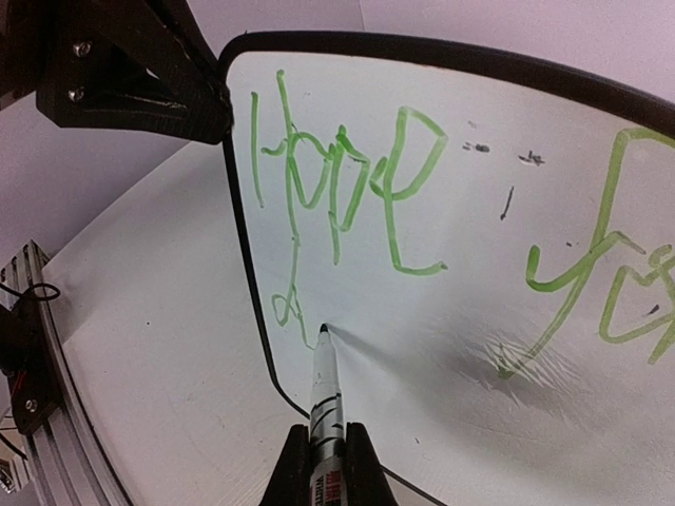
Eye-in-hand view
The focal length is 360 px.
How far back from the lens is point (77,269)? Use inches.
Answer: 15.6 in
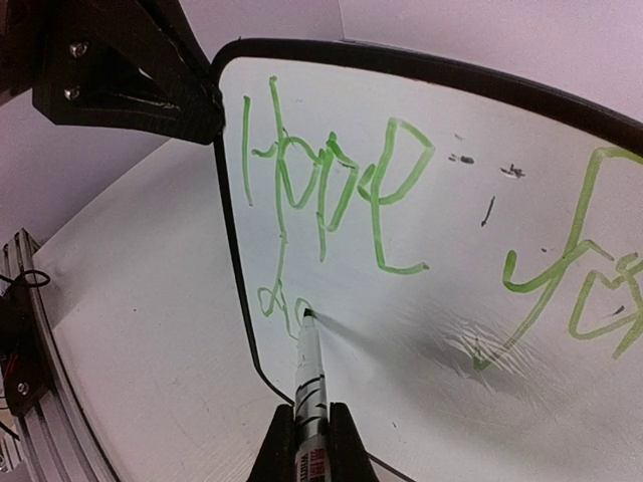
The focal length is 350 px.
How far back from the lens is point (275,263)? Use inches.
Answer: 5.8 in
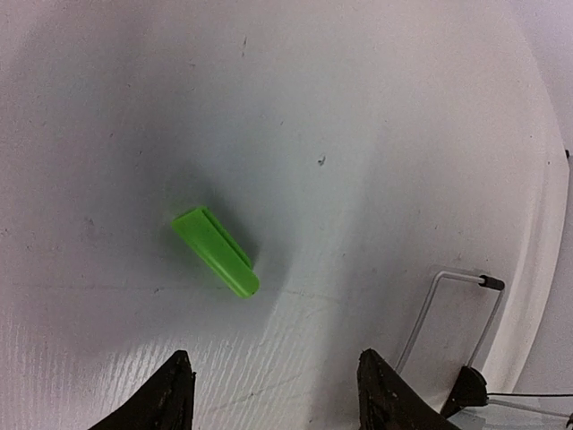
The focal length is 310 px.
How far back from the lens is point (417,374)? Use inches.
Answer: 8.2 in
